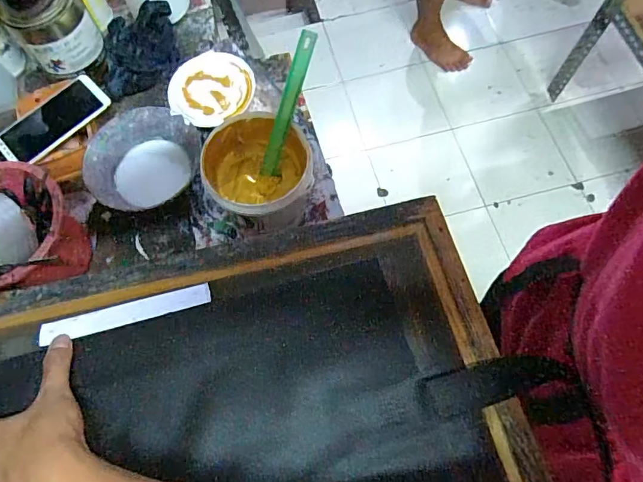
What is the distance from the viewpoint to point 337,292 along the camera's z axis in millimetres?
436

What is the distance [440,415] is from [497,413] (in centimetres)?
4.8

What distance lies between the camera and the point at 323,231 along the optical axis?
45.3 centimetres

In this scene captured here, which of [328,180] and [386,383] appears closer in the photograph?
[386,383]

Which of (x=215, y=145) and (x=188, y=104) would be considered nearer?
(x=215, y=145)

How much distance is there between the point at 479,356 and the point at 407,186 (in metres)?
1.16

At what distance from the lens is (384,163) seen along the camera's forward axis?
155.0cm

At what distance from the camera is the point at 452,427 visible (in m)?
0.39

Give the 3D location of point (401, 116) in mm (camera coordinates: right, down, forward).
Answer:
(275, -432, 1587)

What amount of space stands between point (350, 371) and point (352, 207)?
42.97 inches

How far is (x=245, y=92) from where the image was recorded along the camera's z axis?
25.57 inches

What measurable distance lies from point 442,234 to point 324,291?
0.428 feet

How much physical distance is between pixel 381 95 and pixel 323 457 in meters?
1.37

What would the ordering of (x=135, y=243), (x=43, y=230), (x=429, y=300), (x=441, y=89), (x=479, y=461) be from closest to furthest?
(x=479, y=461) < (x=429, y=300) < (x=43, y=230) < (x=135, y=243) < (x=441, y=89)

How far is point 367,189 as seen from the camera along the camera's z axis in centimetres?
150.6

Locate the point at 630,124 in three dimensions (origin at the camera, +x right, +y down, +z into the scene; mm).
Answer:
(1002, -378, 1545)

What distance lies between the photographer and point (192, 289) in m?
0.42

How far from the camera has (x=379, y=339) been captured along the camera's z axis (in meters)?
0.42

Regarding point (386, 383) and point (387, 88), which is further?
point (387, 88)

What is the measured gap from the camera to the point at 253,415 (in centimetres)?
38.5

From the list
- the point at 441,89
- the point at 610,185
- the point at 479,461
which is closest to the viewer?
the point at 479,461

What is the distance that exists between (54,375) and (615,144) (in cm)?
170.6

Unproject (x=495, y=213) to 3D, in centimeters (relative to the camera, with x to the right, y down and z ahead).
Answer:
(55.4, -8.8, 148.7)
